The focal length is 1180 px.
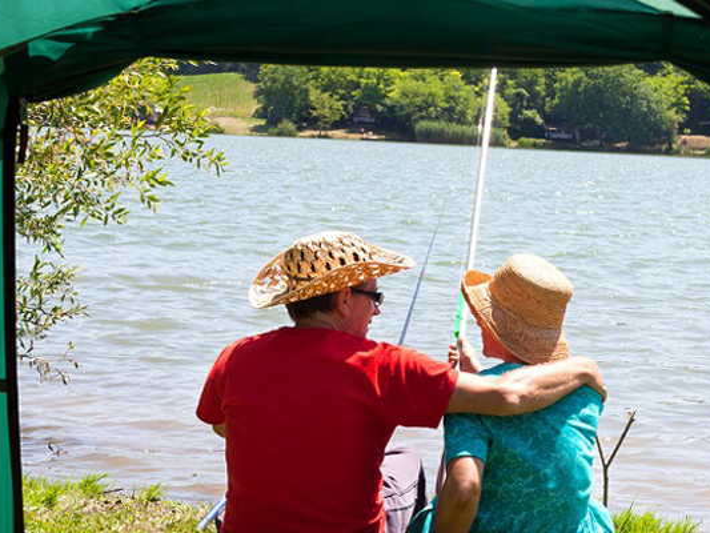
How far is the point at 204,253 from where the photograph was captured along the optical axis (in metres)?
17.3

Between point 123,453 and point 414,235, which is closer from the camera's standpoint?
point 123,453

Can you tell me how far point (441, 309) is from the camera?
12.5 m

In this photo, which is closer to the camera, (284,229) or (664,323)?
(664,323)

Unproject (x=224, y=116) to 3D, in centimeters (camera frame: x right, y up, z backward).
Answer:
(-663, 763, -6024)

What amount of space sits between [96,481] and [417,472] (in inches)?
95.5

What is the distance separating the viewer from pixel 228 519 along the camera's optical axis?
284cm

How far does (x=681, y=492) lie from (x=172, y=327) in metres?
5.80

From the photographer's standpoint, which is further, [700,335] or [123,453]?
[700,335]

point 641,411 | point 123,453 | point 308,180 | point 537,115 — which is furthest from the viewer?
point 537,115

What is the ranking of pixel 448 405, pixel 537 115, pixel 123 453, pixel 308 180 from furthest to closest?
pixel 537 115 > pixel 308 180 > pixel 123 453 > pixel 448 405

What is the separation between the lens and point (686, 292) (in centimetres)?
1583

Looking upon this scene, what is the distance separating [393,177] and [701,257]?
1948cm

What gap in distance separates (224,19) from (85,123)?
7.25 ft

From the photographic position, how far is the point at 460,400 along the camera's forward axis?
8.34 feet

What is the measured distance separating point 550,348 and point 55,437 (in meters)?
4.63

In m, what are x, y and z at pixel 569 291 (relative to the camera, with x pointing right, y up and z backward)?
(0.50, -0.06, -2.73)

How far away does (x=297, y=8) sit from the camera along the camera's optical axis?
3106 millimetres

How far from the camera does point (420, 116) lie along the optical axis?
2034 cm

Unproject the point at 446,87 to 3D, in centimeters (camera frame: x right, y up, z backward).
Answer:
(89, 173, -1135)

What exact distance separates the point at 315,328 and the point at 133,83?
111 inches

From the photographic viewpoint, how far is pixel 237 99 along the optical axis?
5509 cm

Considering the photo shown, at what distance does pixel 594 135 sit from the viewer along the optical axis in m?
55.8
